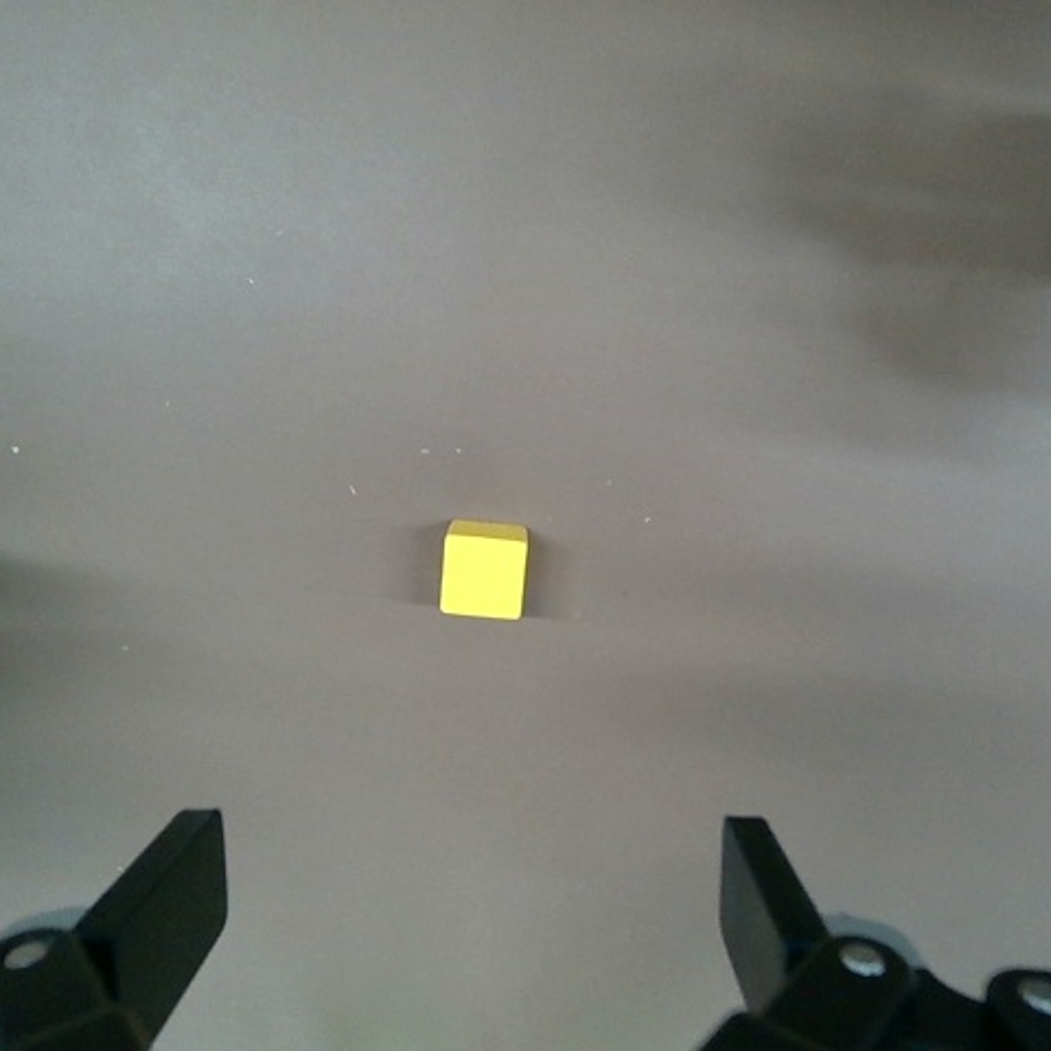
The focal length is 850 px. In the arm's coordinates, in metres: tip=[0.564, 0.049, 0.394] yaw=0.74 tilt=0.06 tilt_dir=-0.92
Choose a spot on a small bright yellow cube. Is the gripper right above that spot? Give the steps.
Small bright yellow cube: pixel (484, 552)
Where the gripper would land: (518, 511)
Gap right in the picture ≈ -0.020 m
Gap up in the picture ≈ -0.019 m
Picture right, in the arm's axes = (cos(yaw), sin(yaw)) = (cos(0.74), sin(0.74)) = (0.738, 0.674)
Picture up, in the arm's axes = (-sin(yaw), cos(yaw)) = (-0.674, 0.738)
Move = gap right × picture right + gap up × picture up = -0.020 × (0.738, 0.674) + (-0.019) × (-0.674, 0.738) = (-0.002, -0.028) m
Goal = tip + move = (0.564, 0.049) + (-0.002, -0.028) = (0.562, 0.021) m
Distance to move = √((-0.002)² + (-0.028)²) = 0.028 m
Lined up (within 0.02 m)? 0.028 ≥ 0.02, so no
